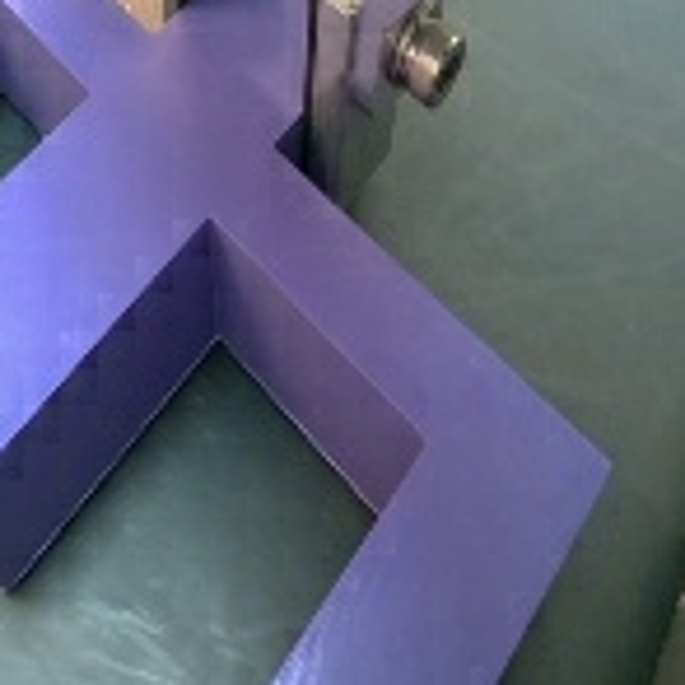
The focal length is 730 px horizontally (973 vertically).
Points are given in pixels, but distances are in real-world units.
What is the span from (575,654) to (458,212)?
68mm

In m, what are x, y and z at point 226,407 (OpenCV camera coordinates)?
(-0.022, 0.009, 0.138)

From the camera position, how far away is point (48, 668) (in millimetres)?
118

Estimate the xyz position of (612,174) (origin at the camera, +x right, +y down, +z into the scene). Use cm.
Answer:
(5.9, -2.8, 16.9)

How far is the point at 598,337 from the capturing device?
0.153 metres

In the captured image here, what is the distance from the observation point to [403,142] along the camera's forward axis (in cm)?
16.7

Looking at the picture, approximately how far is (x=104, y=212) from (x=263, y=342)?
34mm

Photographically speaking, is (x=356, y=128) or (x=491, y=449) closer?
(x=491, y=449)

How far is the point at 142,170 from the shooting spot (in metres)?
0.125

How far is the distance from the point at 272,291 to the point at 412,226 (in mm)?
47

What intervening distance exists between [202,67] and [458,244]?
0.199 ft

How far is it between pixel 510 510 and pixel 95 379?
66 millimetres

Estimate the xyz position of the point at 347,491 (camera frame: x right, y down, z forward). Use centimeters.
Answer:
(0.0, 2.0, 13.5)

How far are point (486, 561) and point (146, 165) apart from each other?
0.242 feet

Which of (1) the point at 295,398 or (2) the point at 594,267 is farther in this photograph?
(2) the point at 594,267

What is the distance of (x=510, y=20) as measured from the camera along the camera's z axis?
184 mm

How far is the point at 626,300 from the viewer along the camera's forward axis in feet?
0.515

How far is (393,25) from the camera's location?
116 mm

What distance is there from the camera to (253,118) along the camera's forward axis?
0.132m

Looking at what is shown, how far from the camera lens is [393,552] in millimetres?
105

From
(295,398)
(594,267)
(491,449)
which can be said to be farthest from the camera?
(594,267)

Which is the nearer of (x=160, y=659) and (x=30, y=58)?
(x=160, y=659)

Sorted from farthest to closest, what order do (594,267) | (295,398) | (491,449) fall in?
(594,267), (295,398), (491,449)
